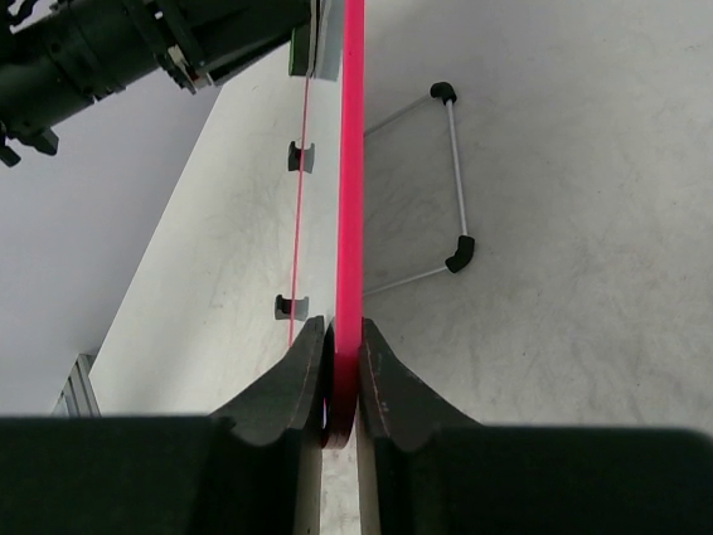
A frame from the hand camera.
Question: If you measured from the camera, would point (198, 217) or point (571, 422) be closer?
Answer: point (571, 422)

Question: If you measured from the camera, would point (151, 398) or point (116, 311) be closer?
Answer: point (151, 398)

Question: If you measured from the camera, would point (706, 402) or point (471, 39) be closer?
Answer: point (706, 402)

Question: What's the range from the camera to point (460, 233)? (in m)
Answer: 0.335m

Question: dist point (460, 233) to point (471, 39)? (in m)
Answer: 0.162m

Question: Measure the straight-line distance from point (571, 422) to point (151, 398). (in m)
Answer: 0.484m

